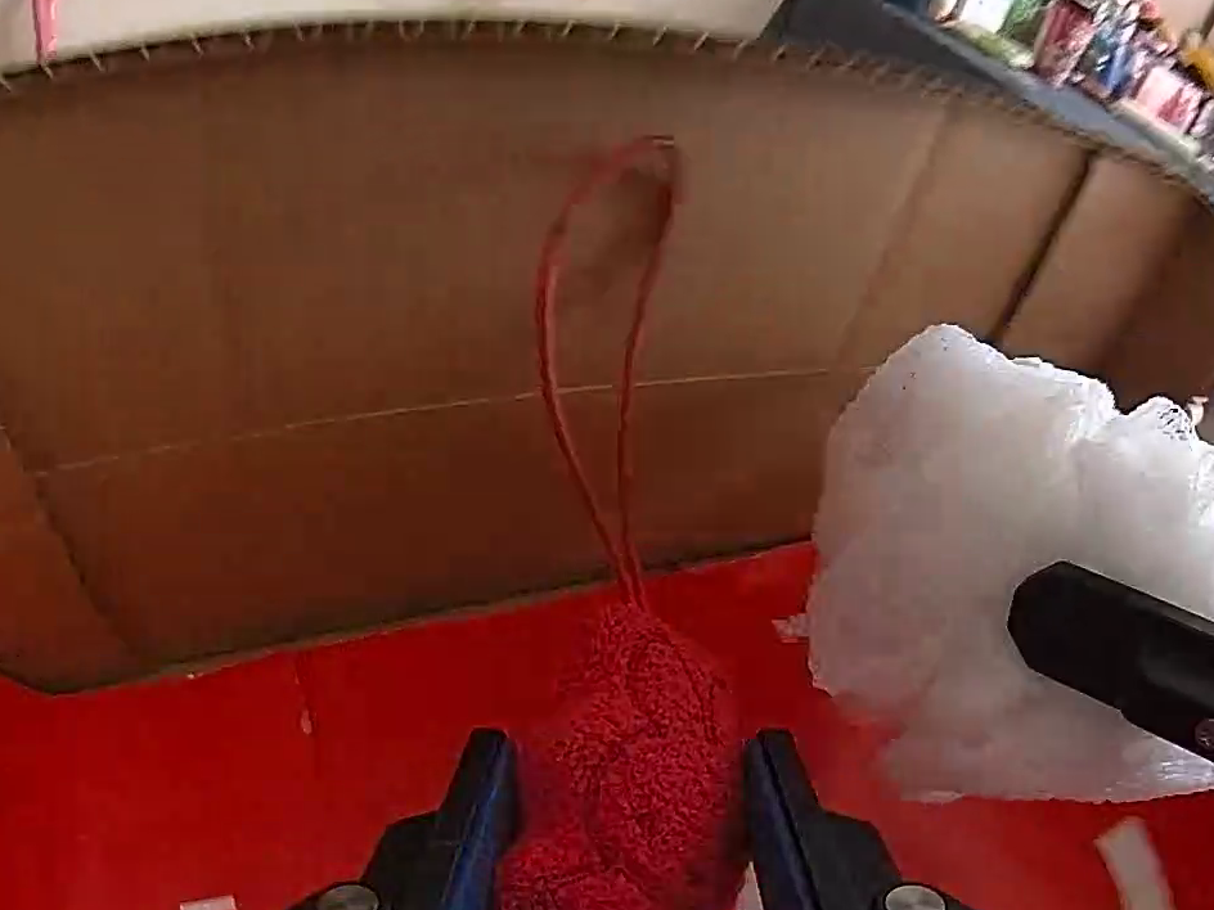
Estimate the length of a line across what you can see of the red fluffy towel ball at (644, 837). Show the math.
Real size ≈ 3.0 cm
Edge pixels: (516, 844), (741, 832)
Size in pixels = √((741 − 516)² + (844 − 832)²) = 225 px
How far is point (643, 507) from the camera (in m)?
0.180
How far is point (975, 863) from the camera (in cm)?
18.3
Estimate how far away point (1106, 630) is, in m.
0.100
